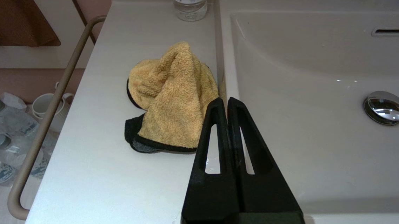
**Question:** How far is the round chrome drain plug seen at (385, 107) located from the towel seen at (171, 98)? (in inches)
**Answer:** 15.0

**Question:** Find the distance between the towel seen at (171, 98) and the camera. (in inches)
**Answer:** 10.7

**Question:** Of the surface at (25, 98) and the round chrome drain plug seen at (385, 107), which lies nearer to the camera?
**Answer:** round chrome drain plug seen at (385, 107)

